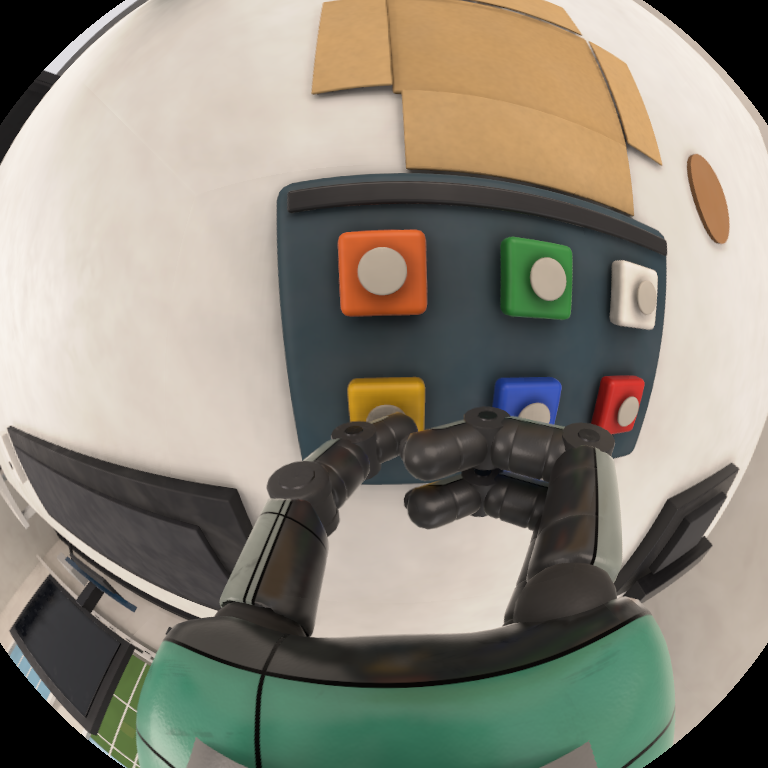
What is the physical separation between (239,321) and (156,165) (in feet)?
0.509

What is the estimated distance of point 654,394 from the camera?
16.5 centimetres

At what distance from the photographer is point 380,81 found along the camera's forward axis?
96mm

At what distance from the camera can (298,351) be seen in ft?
0.447

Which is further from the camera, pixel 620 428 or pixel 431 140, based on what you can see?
pixel 620 428

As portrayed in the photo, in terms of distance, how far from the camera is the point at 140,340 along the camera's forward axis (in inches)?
6.19

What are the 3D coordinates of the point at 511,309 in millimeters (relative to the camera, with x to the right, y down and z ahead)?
(58, -34, 115)

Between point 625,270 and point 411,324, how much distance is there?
0.416ft

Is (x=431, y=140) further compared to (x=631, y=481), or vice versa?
(x=631, y=481)

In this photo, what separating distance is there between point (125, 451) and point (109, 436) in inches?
1.12

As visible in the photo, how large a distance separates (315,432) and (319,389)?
0.026 meters

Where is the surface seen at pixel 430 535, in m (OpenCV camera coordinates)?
(0.039, 0.128, 0.209)

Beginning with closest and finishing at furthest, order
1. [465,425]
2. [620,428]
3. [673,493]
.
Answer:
[465,425] → [620,428] → [673,493]

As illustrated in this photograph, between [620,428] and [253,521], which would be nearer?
[620,428]

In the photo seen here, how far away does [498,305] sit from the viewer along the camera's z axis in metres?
0.127

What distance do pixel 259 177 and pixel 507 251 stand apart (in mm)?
146

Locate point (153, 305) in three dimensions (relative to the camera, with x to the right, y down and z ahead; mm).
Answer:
(-168, -57, 149)

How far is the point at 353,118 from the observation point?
0.111 m

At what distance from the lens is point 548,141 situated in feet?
0.345

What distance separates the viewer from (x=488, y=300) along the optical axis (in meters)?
0.126

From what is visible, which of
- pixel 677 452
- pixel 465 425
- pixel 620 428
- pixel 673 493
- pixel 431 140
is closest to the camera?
pixel 465 425

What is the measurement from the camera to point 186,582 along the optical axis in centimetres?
23.3

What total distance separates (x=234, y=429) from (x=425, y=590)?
0.828 feet
